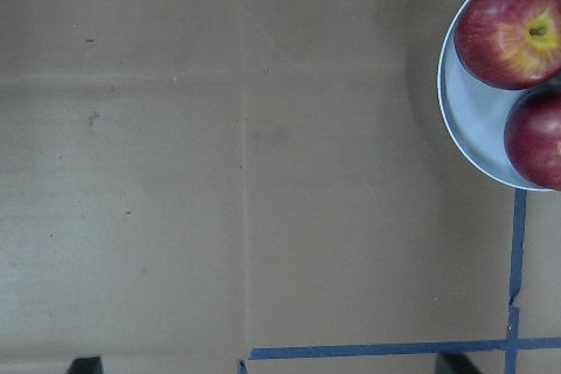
- Sideways direction to move the gripper away from the apple at (518,28)?
- left
- In the picture, do the jaws of the gripper sit to the left or to the right of the plate at (476,108)?
- left
- gripper needs to back off from the plate at (476,108) — up or down in the frame?
- down
